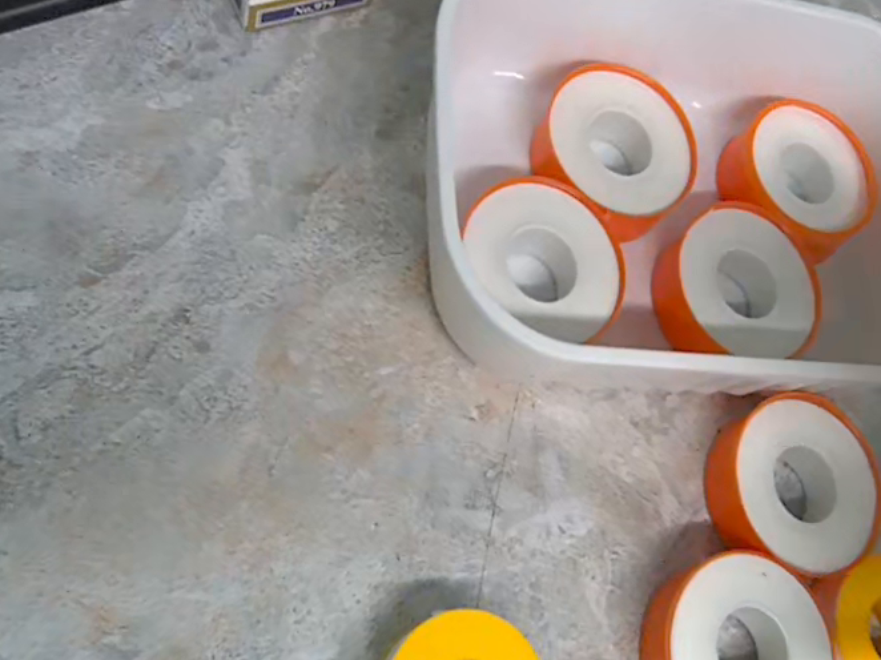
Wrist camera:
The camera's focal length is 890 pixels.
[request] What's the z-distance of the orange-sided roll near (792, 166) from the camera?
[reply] 43.5 cm
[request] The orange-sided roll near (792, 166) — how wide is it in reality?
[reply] 7.2 cm
